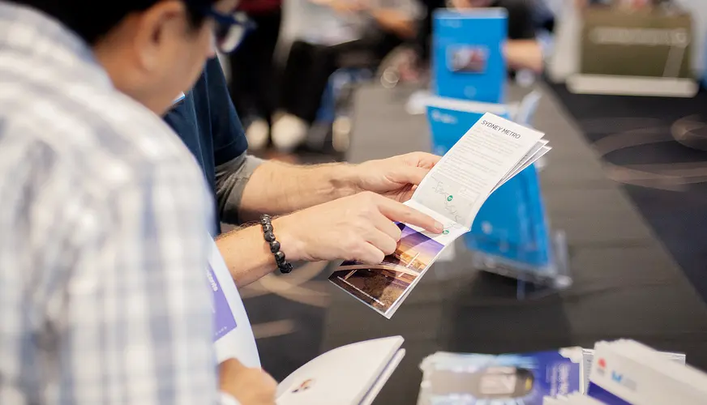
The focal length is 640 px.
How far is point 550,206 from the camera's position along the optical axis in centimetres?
159

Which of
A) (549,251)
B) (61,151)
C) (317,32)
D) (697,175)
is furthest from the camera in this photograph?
(317,32)

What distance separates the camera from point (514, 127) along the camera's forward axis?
0.95 m

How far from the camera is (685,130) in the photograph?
3766 mm

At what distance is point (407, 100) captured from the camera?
2.62 m

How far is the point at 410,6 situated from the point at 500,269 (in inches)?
146

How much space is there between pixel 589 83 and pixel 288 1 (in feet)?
7.88

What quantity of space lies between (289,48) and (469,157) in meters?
4.11

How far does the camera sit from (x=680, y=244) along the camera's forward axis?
2.53m

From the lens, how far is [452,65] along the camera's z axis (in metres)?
2.17

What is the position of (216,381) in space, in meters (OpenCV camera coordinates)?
(-0.10, 0.14, 0.49)

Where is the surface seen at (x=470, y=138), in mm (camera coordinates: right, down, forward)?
(178, -98, 968)

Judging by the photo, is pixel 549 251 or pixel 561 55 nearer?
pixel 549 251

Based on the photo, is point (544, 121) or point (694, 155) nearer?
point (544, 121)

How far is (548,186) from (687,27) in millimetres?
3212

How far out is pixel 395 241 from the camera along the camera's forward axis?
882mm

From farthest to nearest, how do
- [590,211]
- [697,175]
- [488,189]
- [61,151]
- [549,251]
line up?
[697,175] → [590,211] → [549,251] → [488,189] → [61,151]

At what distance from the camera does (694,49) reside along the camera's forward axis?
4598mm

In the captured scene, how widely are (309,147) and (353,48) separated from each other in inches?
29.9

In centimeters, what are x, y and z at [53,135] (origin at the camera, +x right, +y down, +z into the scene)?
(-21, -5, 44)

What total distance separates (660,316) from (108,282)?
992mm

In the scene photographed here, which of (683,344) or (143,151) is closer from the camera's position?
(143,151)

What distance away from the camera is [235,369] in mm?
644
